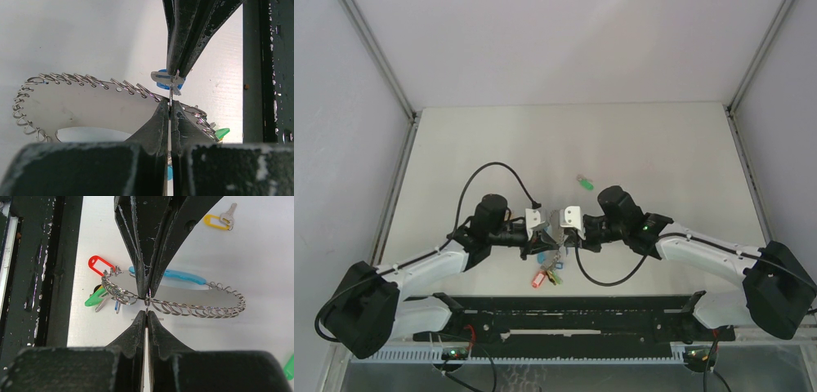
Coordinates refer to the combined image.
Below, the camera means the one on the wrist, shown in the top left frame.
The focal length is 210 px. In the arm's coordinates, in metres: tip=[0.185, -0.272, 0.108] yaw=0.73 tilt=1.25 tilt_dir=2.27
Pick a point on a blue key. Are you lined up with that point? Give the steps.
Blue key: pixel (164, 78)
Going straight down, the gripper lands at: (164, 127)
Offset right in the picture: about -0.004 m
Offset up in the picture: about 0.016 m
Picture right, in the arm's axes = (cos(yaw), sin(yaw)) = (cos(0.73), sin(0.73)) = (0.745, 0.667)
Picture up, in the arm's axes = (-sin(yaw), cos(yaw)) = (-0.667, 0.745)
Move = offset right * picture right + offset up * picture up = -0.004 * (0.745, 0.667) + 0.016 * (-0.667, 0.745) = (-0.014, 0.009) m
Goal = tip + move = (0.185, -0.272) + (-0.014, 0.009) = (0.171, -0.263) m
Length of the move = sqrt((-0.014)^2 + 0.009^2) = 0.017 m
Lined up (within 0.02 m)? 0.017 < 0.02, so yes
